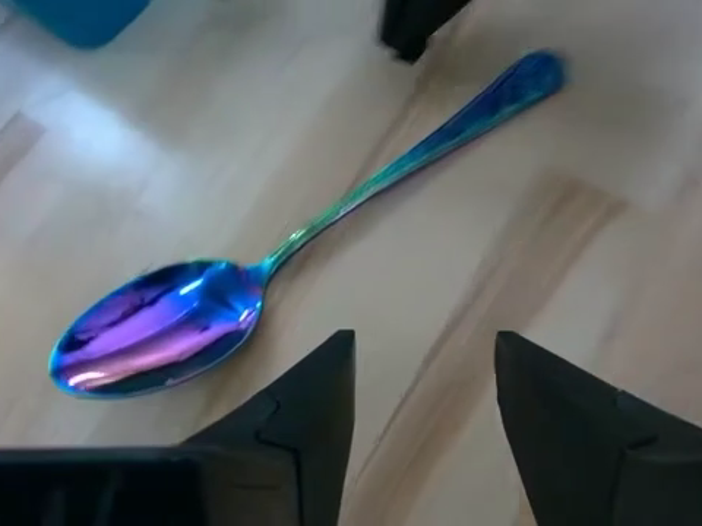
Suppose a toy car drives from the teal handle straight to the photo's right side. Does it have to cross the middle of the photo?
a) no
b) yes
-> a
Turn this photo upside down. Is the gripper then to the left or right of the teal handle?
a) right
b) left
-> a
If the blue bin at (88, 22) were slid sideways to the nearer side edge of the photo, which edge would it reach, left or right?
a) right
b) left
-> b
